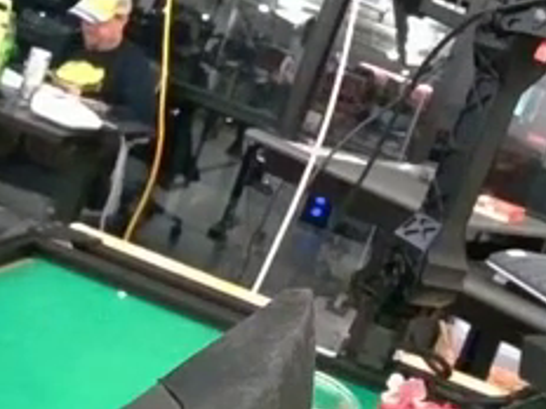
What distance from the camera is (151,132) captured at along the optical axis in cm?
269.1

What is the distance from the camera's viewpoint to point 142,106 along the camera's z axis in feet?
9.50

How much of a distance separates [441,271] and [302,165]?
0.61 m

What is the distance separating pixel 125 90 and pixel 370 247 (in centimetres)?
236.0

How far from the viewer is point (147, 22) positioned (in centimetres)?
353.1

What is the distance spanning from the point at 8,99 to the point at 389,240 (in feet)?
5.66

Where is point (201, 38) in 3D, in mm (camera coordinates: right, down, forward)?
(-318, -761, 3549)

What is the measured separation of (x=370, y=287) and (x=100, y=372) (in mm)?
272

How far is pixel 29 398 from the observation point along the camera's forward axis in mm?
540

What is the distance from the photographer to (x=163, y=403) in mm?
73

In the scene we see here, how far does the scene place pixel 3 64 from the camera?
2.37 metres

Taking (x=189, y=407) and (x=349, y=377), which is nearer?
(x=189, y=407)

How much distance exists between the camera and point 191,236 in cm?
364.1

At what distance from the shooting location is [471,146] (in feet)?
2.33

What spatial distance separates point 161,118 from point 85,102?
402 millimetres

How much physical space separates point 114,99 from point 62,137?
0.91 metres

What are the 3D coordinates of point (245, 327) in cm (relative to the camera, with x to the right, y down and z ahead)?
(-0.3, 1.5, 9.1)

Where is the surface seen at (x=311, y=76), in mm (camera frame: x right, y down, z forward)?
(76, -241, 1431)

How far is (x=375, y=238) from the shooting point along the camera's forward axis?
75.7 centimetres
